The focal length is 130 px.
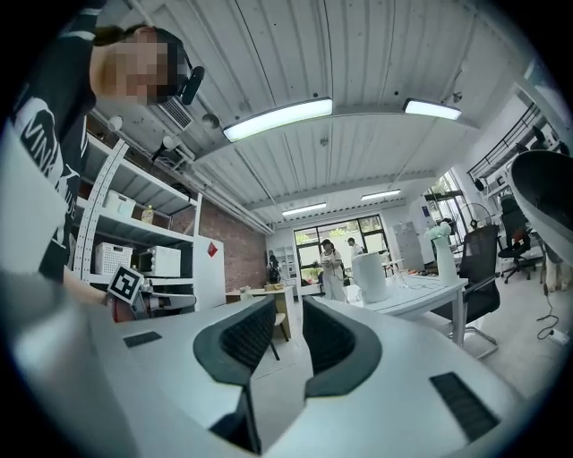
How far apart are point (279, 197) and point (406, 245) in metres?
4.429

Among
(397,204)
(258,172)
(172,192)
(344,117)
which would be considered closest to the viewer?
(172,192)

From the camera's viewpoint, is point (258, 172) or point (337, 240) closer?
point (258, 172)

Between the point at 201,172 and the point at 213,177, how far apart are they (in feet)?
0.858

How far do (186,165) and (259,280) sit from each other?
3.615 metres

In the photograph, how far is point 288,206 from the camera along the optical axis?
4.128m

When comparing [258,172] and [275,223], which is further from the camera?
[275,223]

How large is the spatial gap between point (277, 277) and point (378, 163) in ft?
12.688

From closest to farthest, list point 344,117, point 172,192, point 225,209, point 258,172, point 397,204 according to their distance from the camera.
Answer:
point 172,192 → point 344,117 → point 258,172 → point 225,209 → point 397,204

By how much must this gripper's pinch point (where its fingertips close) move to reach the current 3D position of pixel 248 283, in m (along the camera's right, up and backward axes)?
(-1.120, -1.394, -3.348)

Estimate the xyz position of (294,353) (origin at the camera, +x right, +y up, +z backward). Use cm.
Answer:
(5.4, -153.6, -132.3)

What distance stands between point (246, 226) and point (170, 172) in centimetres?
257.9

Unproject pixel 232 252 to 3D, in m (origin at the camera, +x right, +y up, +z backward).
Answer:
(-1.374, -0.539, -3.058)

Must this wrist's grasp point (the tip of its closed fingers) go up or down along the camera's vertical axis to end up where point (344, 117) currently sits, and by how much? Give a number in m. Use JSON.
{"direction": "up", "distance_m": 1.488}

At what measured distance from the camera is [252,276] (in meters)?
3.704

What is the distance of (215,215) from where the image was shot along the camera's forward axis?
8.823 ft

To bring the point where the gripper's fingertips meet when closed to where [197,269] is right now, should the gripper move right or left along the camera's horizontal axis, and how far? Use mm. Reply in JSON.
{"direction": "left", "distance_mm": 1019}

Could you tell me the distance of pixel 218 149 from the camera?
1.643 meters

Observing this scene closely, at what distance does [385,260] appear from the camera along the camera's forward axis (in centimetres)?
406.5

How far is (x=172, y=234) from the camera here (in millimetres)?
1051

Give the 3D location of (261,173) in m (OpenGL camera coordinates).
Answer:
(-0.561, 1.155, -2.565)

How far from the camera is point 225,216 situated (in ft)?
9.966

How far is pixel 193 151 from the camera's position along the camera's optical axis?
1.738 metres

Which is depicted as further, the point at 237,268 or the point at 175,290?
the point at 237,268

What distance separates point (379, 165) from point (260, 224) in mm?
3641

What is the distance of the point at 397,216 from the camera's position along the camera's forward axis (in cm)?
415.9

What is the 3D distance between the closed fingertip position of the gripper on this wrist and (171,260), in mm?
1429
